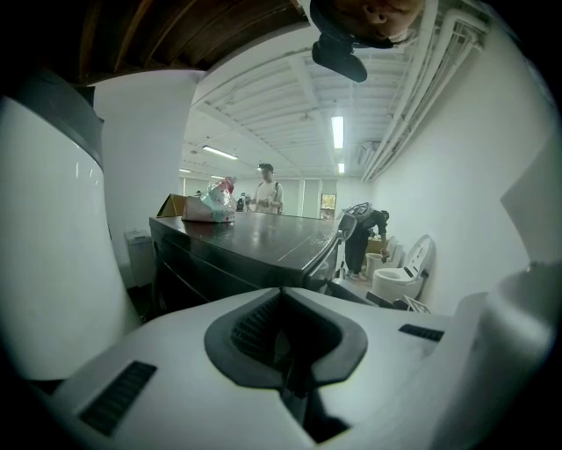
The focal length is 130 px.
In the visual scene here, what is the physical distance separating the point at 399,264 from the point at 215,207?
2.914 m

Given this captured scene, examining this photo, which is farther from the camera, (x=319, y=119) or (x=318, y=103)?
(x=319, y=119)

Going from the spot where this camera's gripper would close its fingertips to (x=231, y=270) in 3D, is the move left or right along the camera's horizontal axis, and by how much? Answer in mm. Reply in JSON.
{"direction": "left", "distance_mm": 69}

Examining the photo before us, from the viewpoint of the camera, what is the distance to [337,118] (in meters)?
1.803

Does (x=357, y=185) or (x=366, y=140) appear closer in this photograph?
(x=366, y=140)

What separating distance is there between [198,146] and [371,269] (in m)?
5.395

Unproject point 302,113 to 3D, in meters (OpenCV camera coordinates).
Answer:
(0.399, -1.959, 1.957)

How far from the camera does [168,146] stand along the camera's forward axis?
1.002 meters

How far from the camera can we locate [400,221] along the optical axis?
2.372 m

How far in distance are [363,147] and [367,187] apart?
7.605 ft

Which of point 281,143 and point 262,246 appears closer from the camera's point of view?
point 262,246

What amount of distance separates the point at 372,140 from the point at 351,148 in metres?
0.647

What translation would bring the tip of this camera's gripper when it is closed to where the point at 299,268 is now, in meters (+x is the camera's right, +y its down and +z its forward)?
(0.011, -0.010, 0.014)

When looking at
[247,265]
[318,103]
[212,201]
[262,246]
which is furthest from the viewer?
[318,103]

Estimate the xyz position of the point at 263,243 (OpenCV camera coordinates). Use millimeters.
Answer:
(-23, 29, 185)

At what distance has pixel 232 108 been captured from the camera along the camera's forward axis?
1.884m

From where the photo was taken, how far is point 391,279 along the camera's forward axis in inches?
55.30

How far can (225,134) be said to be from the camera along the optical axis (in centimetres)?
275.7

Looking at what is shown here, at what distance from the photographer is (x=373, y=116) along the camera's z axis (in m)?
1.581

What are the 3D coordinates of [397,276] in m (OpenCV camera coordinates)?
(1.836, 0.829, 1.601)

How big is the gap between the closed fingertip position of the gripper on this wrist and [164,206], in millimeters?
1093

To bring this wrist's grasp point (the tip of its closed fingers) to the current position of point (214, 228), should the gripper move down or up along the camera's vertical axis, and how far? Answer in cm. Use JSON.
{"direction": "up", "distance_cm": 4.3}

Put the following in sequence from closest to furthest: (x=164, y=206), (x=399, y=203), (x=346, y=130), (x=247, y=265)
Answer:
(x=247, y=265), (x=164, y=206), (x=346, y=130), (x=399, y=203)

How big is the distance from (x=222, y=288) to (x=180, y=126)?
1739 mm

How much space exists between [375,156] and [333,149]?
1.111m

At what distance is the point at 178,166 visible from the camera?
117.4cm

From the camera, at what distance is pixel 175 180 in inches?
46.55
